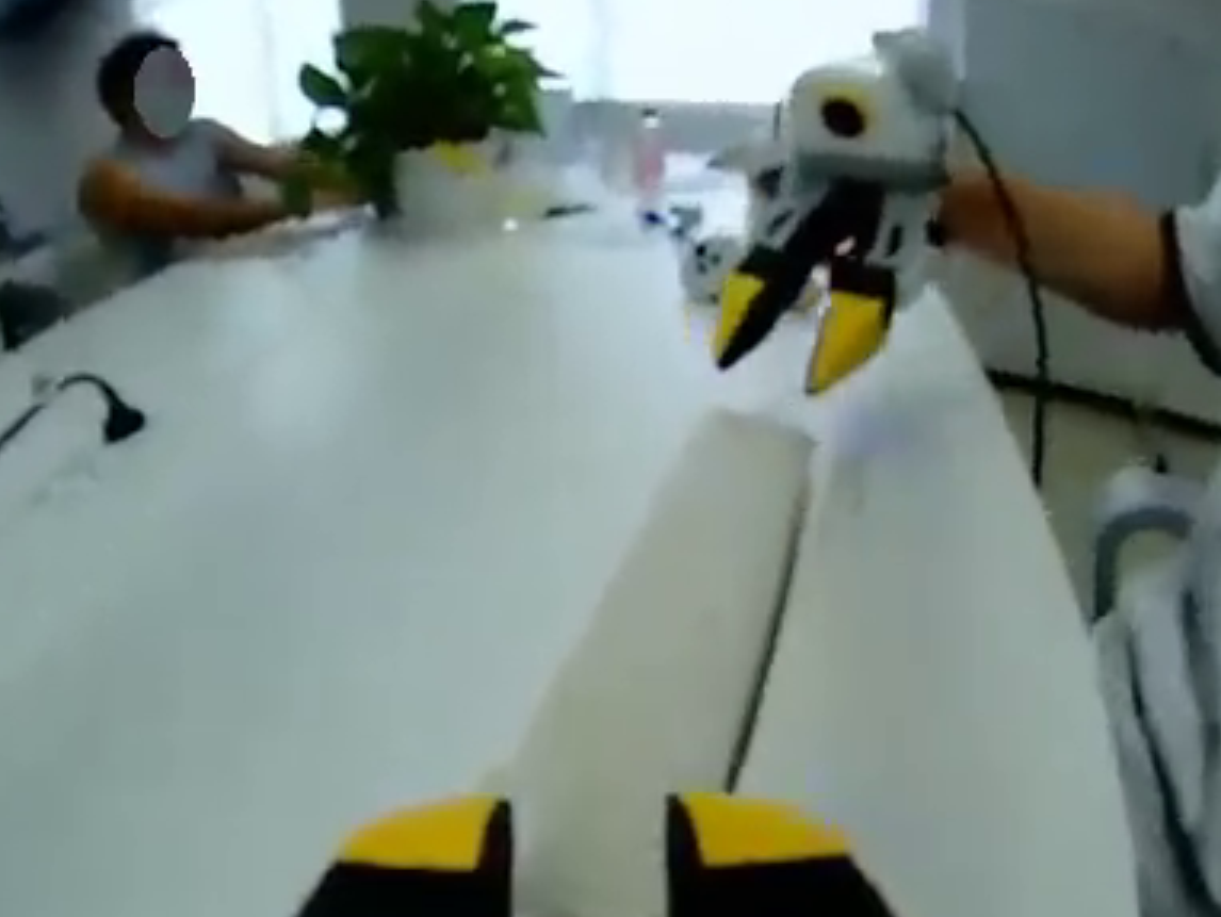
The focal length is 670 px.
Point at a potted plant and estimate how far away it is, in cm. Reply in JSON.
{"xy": [417, 81], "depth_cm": 79.7}
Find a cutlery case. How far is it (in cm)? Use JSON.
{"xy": [679, 608], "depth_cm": 22.8}
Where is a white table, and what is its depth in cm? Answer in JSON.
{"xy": [257, 576], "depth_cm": 27.7}
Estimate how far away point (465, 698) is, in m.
0.222
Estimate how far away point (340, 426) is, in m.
0.393
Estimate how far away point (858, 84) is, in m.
0.246
